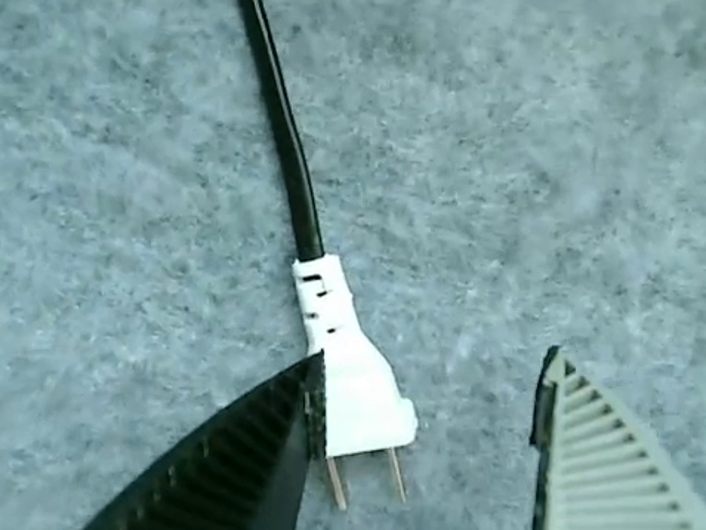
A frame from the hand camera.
Check: the white two-prong plug at (358, 397) nearer than 200 millimetres to camera?
Options: Yes | No
Answer: Yes
Tell me the distance from the camera to the spot at (606, 61).
Options: 288 millimetres | 134 millimetres | 618 millimetres | 62 millimetres
Answer: 134 millimetres
Give me the range from the camera to the spot at (51, 360).
Options: 289 millimetres | 32 millimetres | 138 millimetres | 66 millimetres
Answer: 138 millimetres
In this picture, how far from the camera is the spot at (637, 342)?
Options: 351 millimetres | 144 millimetres | 547 millimetres | 225 millimetres
Answer: 144 millimetres
For the log: distance between the spot at (637, 342) and the white two-prong plug at (358, 397)?
Options: 62 millimetres | 409 millimetres | 116 millimetres | 218 millimetres
Answer: 62 millimetres
What's the z-distance of the spot at (526, 22) from the camera?
Options: 132 millimetres | 52 millimetres | 33 millimetres | 83 millimetres
Answer: 132 millimetres
What's the range from the camera to the spot at (202, 42)?
Options: 131 millimetres | 74 millimetres
Answer: 131 millimetres
Distance of the spot at (461, 33) from the lens?
Options: 132 millimetres | 207 millimetres
Answer: 132 millimetres
